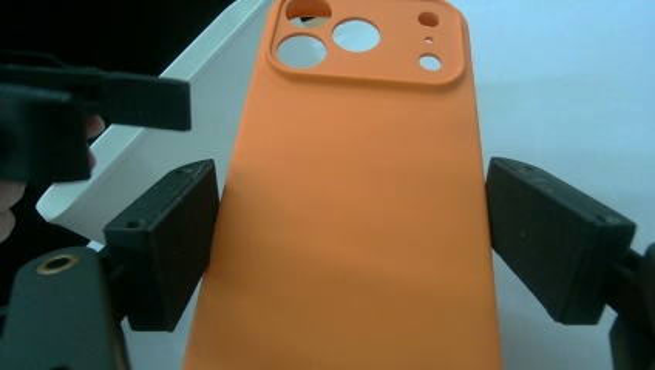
How much further from the camera does the point at (547, 339) appear to be than the point at (135, 210)? Give it in centimetres. Use a full sentence.

The additional distance from the camera to the point at (547, 339), beyond the point at (135, 210), is 5.3 cm.

Along the viewing direction, how far away is the point at (373, 318)? Give it in centimetres. Use a full sentence.

By my estimate, the point at (373, 318) is 8.1 cm from the camera.

From the camera's point of view, which is nearer: the point at (620, 162) or the point at (430, 97)? Use a full sentence.

Of the two, the point at (620, 162) and the point at (430, 97), the one nearest the camera is the point at (430, 97).

Are the camera and the point at (354, 85) more than 5 cm apart? (yes/no)

Yes.

Range to the point at (490, 278)? Give it in centimetres. Use a full sentence.

The distance from the camera to the point at (490, 278) is 8.3 cm.

For the log: distance between the point at (373, 318) and the point at (430, 97)? Give it in centimetres. Use a full sentence.

Taking depth into account, the point at (373, 318) and the point at (430, 97) are 6.3 cm apart.

